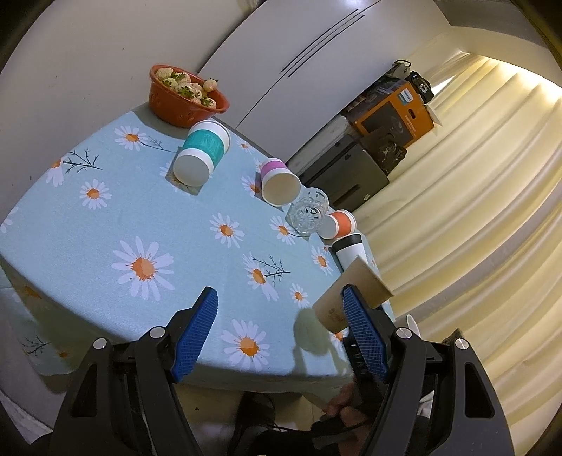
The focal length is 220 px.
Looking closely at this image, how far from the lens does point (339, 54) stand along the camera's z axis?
110.8cm

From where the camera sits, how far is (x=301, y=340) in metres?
0.268

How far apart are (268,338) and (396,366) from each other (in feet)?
0.648

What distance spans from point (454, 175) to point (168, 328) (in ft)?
4.801

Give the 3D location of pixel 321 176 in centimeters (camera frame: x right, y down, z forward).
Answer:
(26.0, -38.5, 138.0)

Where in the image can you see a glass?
(309, 212)

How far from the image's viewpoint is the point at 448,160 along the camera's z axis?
1021 mm

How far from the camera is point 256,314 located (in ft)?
0.805

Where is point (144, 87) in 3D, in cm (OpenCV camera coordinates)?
(-63.4, -68.0, 67.3)

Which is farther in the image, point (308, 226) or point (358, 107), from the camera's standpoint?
point (358, 107)

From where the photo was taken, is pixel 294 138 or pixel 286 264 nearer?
pixel 286 264

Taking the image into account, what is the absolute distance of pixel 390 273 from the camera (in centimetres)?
112.7

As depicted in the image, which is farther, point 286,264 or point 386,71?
point 386,71

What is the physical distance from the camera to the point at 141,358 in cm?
5.4

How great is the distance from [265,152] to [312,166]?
438 millimetres

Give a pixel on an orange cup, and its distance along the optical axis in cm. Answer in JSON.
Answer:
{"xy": [339, 225], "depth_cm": 48.1}

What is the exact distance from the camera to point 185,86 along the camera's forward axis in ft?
0.883

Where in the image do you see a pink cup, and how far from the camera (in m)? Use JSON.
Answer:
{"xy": [279, 182], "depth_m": 0.393}

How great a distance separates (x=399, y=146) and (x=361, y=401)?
1.519 metres

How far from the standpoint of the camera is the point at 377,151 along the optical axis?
1.216 metres

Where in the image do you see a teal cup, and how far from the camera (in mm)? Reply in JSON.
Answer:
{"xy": [202, 154], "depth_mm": 256}
